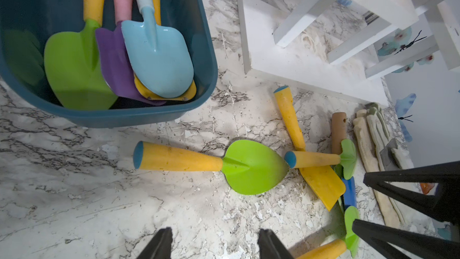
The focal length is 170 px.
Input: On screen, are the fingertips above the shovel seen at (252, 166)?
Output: no
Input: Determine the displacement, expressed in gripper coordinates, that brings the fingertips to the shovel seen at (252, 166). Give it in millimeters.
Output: 55 right, 59 down, 145 forward
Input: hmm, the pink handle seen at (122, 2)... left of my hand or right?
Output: left
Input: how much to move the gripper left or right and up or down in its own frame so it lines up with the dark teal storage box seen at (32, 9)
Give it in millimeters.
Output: 173 left, 116 up
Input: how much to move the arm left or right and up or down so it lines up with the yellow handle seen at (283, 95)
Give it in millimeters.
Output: 111 right, 21 up
